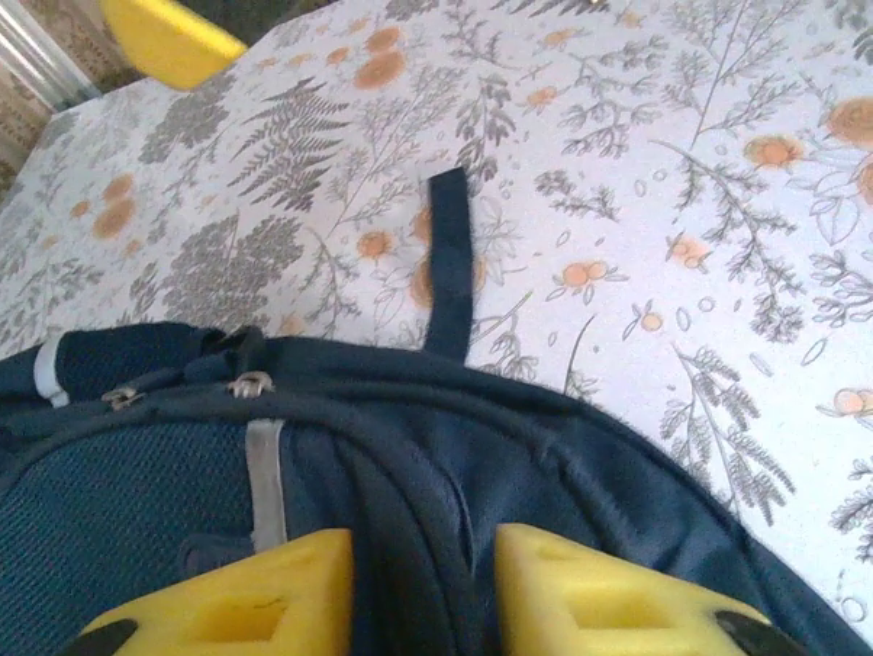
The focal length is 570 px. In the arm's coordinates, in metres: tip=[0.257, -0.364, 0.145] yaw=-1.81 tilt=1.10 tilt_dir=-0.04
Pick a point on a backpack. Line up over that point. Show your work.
Backpack: pixel (152, 453)
Going straight down, the gripper lands at: (435, 563)
Gap right in the picture ≈ -0.074 m
Gap up in the picture ≈ 0.034 m
Picture right, in the arm's axes = (cos(yaw), sin(yaw)) = (cos(-1.81), sin(-1.81)) = (-0.237, -0.972)
Picture up, in the arm's axes = (-sin(yaw), cos(yaw)) = (0.972, -0.237)
Move = gap right × picture right + gap up × picture up = -0.074 × (-0.237, -0.972) + 0.034 × (0.972, -0.237) = (0.051, 0.064) m
Goal = tip + move = (0.257, -0.364) + (0.051, 0.064) = (0.308, -0.300) m
Length of the move = √(0.051² + 0.064²) = 0.082 m
Lined up to begin with (within 0.02 m)? 0.082 ≥ 0.02, so no
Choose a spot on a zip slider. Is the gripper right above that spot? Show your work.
Zip slider: pixel (126, 392)
Going straight down, the gripper lands at: (435, 563)
Gap right in the picture ≈ -0.126 m
Gap up in the picture ≈ 0.079 m
Picture right, in the arm's axes = (cos(yaw), sin(yaw)) = (cos(-1.81), sin(-1.81)) = (-0.237, -0.972)
Picture up, in the arm's axes = (-sin(yaw), cos(yaw)) = (0.972, -0.237)
Move = gap right × picture right + gap up × picture up = -0.126 × (-0.237, -0.972) + 0.079 × (0.972, -0.237) = (0.107, 0.104) m
Goal = tip + move = (0.257, -0.364) + (0.107, 0.104) = (0.364, -0.260) m
Length of the move = √(0.107² + 0.104²) = 0.149 m
Lined up (within 0.02 m)? 0.149 ≥ 0.02, so no
